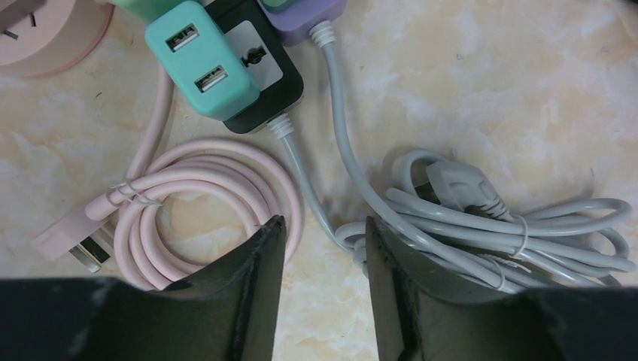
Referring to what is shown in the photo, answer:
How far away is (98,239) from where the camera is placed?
0.674 ft

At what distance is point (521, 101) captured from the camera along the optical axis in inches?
8.48

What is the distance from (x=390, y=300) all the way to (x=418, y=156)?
5.31 inches

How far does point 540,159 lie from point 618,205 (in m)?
0.056

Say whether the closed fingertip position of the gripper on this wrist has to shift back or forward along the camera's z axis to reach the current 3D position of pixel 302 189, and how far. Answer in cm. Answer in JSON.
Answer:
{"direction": "forward", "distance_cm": 5.8}

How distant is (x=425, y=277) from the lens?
0.079 meters

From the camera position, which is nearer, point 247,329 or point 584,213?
point 247,329

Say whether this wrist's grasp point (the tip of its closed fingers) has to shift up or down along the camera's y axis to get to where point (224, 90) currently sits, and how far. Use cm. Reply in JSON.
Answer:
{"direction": "up", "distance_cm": 5.4}

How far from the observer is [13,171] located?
0.196m

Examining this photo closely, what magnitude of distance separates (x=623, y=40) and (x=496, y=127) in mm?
101

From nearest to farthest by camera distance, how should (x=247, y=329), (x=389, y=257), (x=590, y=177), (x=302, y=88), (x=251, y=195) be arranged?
(x=247, y=329) < (x=389, y=257) < (x=302, y=88) < (x=251, y=195) < (x=590, y=177)

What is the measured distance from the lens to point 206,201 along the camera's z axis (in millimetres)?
209

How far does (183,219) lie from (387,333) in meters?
0.162

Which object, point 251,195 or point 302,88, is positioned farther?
point 251,195

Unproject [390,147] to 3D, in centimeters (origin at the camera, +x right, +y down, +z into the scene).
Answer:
(4.3, -2.1, 21.3)

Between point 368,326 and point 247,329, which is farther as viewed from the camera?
point 368,326

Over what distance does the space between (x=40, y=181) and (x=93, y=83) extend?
70 millimetres

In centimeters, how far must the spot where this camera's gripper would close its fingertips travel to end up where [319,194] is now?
6.6

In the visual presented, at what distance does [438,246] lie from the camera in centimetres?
17.7

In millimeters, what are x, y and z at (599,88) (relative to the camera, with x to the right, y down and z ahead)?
(187, -63, 218)

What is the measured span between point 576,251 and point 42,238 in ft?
1.009

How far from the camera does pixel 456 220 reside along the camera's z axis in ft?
0.593

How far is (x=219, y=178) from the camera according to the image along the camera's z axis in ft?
0.621

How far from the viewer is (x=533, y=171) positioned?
224 mm

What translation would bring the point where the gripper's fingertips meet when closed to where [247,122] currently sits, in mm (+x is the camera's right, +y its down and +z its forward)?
(-41, -51, 25)

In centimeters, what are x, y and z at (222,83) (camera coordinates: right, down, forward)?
(-4.0, -3.8, 12.6)

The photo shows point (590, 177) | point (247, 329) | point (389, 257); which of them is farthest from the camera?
point (590, 177)
